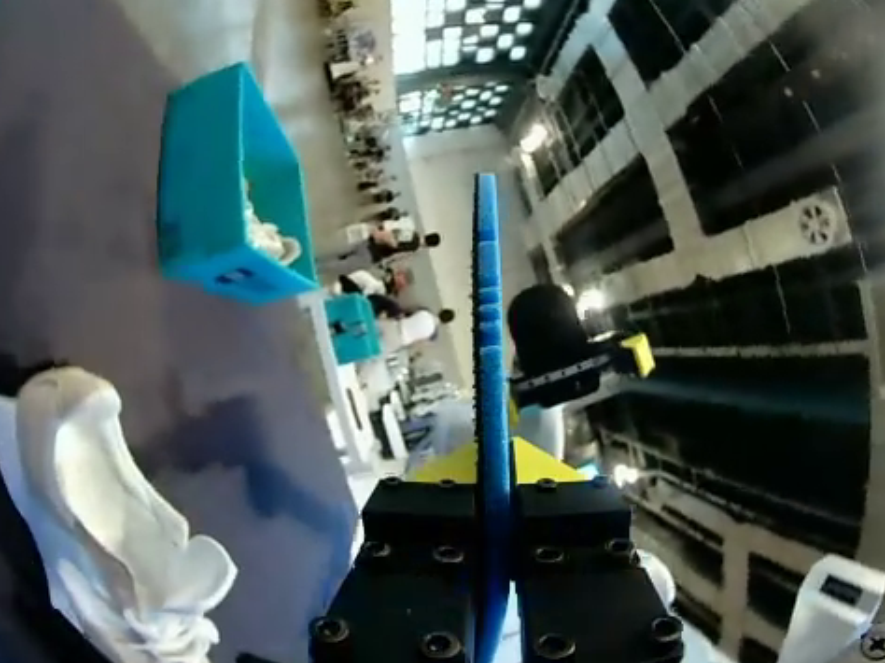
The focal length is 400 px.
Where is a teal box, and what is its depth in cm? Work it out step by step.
Pixel: (359, 344)
Edge pixels: (345, 296), (360, 360)
Apparent span = sqrt((360 - 345)^2 + (360 - 296)^2) = 66 px
True span: about 27.5 cm
Distance = focal length * true span / apparent span = 400 * 27.5 / 66 = 166.7 cm
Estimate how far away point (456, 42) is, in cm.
663.0
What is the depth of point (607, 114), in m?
6.294
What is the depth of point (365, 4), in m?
5.478
